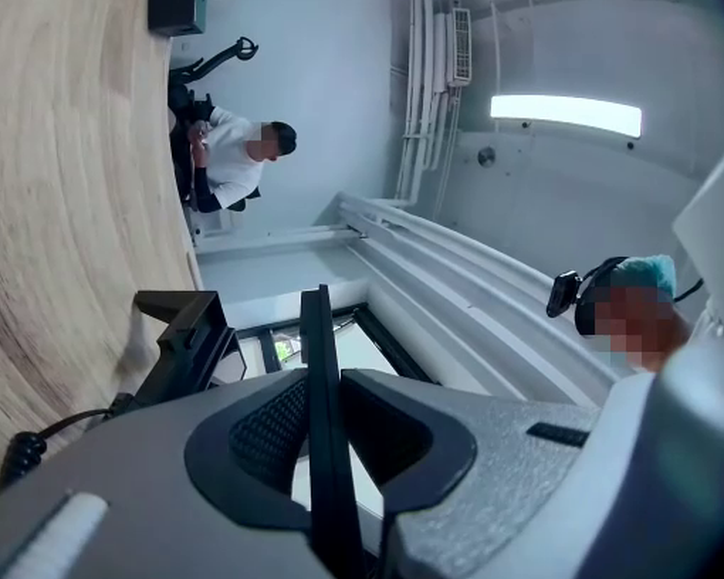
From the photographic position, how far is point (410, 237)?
169.8cm

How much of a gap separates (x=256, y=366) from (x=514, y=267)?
1.578 meters

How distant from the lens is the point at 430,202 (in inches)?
99.26

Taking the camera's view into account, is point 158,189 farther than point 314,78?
No

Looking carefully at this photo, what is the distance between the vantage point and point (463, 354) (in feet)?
3.822

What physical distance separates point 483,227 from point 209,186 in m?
2.515

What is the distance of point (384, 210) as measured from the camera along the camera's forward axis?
1714 mm

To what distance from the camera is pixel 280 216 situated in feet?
6.964

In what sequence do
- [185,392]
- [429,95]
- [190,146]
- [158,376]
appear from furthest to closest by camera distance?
[429,95]
[190,146]
[185,392]
[158,376]

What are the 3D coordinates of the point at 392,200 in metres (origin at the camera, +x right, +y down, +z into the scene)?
(0.338, -0.925, 2.150)

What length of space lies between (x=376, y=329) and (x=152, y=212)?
1.548 m

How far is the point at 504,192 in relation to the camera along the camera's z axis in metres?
1.896

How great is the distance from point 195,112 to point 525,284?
1.871m

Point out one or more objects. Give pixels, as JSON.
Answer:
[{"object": "handset", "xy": [313, 375]}]

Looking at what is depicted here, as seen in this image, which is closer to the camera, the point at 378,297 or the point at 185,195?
the point at 185,195

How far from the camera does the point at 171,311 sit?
0.140 metres

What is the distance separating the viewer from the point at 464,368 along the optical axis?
3.564ft

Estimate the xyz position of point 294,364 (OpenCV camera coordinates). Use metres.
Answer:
(-0.526, 0.609, 1.633)
